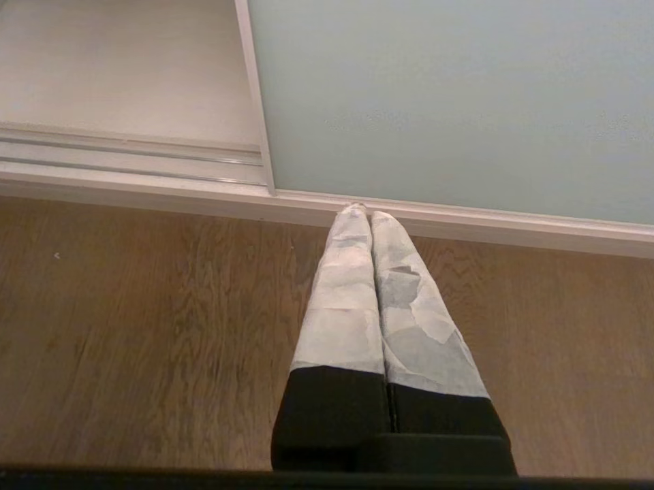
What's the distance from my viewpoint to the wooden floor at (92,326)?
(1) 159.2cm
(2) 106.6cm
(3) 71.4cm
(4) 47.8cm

(3)

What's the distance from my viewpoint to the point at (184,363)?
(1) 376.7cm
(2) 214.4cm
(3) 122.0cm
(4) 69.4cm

(4)

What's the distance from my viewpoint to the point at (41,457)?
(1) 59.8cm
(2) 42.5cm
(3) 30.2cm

(1)

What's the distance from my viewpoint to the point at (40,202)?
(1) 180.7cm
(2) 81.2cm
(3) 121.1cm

(2)

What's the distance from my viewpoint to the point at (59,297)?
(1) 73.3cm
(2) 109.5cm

(1)

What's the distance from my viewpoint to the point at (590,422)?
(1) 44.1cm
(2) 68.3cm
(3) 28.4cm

(2)

